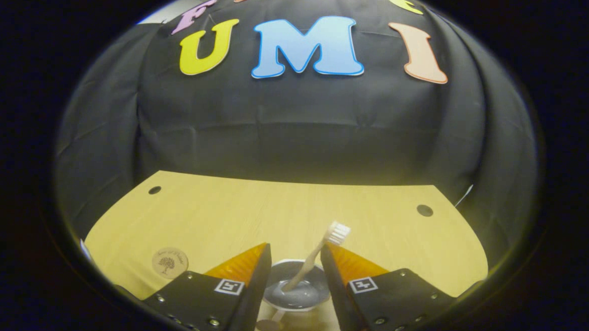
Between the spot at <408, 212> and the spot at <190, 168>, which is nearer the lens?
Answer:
spot at <408, 212>
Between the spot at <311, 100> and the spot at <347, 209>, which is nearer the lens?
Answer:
spot at <347, 209>
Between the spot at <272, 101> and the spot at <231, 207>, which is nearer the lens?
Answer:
spot at <231, 207>
